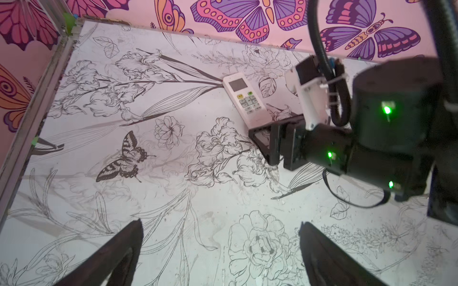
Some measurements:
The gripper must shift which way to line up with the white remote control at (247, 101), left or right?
Right, I think.
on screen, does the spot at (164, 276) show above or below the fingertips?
In the picture, the spot at (164, 276) is below the fingertips.
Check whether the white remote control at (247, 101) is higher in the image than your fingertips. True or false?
True.
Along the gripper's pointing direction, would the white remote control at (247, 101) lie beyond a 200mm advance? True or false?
true
